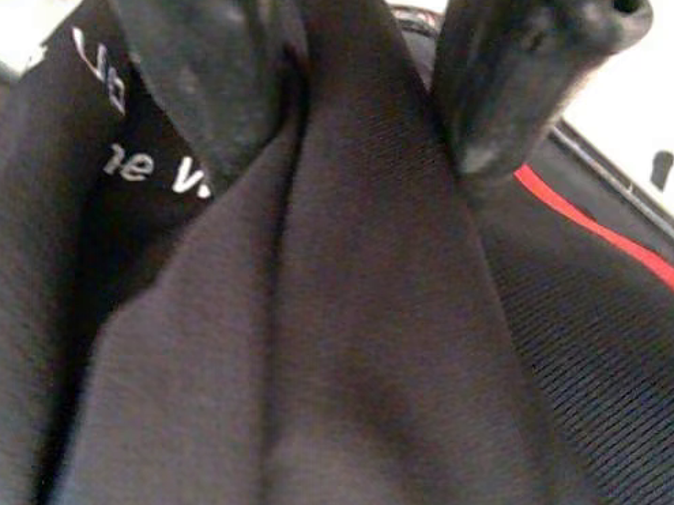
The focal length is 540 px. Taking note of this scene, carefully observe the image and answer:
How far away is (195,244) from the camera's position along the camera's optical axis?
66mm

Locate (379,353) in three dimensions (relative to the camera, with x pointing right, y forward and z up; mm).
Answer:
(5, 63, -12)

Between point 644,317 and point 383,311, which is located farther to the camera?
point 644,317

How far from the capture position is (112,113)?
10.5 centimetres

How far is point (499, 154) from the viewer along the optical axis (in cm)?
7.4

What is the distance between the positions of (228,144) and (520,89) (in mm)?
37

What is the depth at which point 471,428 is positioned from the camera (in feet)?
0.212

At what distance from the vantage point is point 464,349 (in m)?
0.067

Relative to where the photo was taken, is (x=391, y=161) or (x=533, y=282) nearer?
(x=391, y=161)

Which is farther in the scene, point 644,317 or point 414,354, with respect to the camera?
point 644,317

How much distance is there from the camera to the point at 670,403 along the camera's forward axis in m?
0.091

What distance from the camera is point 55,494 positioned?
62 mm

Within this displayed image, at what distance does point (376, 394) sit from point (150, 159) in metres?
0.067

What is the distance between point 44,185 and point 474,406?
6.8 centimetres

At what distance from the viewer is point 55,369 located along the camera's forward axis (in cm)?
6.7

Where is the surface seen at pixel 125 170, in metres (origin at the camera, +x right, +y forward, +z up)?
(-0.040, 0.102, 0.015)

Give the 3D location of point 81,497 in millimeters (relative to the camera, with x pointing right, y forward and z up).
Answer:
(-29, 60, -27)

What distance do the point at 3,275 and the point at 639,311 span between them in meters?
0.106

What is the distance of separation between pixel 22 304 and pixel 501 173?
0.221 ft

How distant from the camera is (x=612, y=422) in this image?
0.290 feet

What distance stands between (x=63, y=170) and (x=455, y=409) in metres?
0.068
